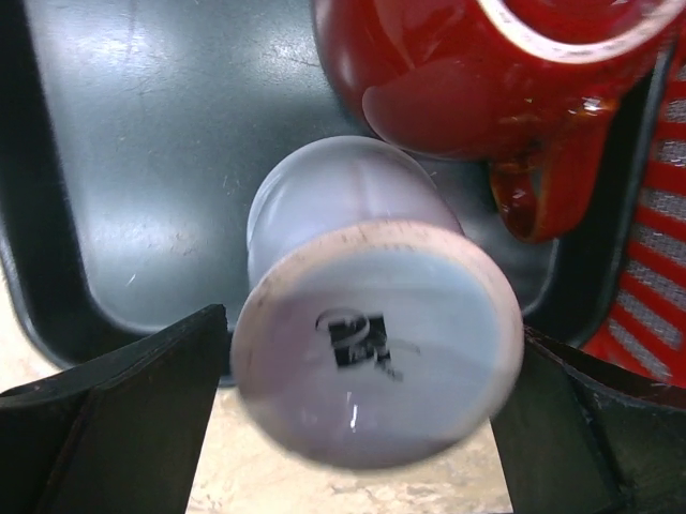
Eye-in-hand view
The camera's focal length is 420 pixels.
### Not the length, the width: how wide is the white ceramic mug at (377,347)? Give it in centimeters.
6.1 centimeters

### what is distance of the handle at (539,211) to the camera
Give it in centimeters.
13.7 centimeters

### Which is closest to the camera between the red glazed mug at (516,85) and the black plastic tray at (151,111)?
the red glazed mug

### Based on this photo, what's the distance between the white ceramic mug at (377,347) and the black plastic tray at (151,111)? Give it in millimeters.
130 millimeters

